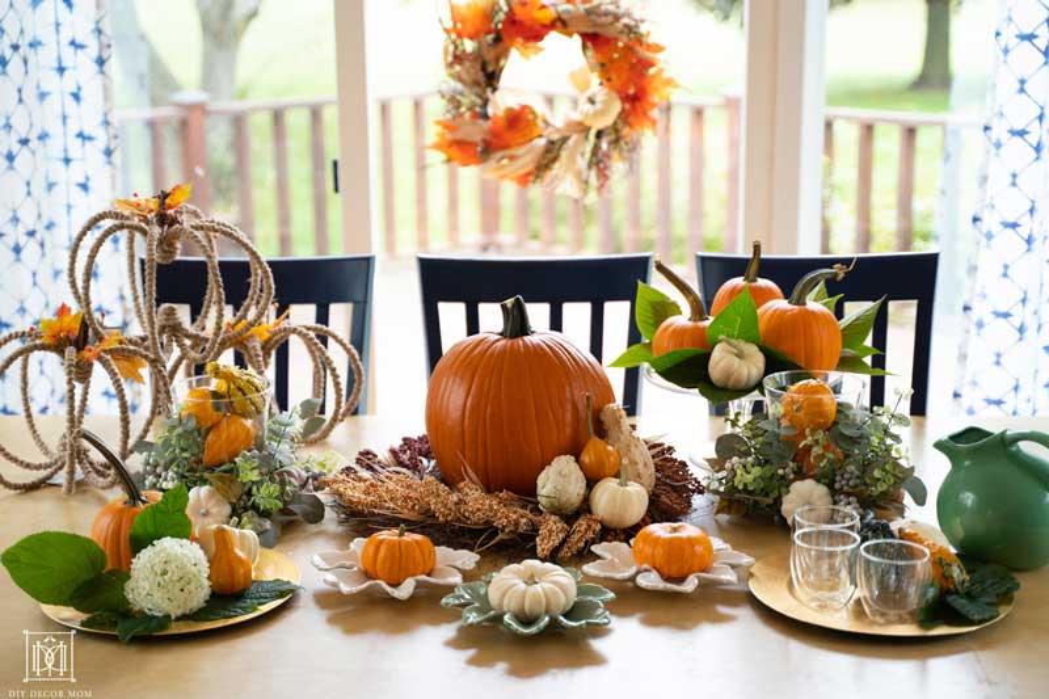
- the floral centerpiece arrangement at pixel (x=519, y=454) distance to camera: 2.4 m.
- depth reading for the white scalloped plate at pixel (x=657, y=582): 2.2 m.
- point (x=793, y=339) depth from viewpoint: 2.4 m.
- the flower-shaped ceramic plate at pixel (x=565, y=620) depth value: 2.0 m.
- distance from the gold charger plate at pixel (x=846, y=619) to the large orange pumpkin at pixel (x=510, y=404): 0.6 m.
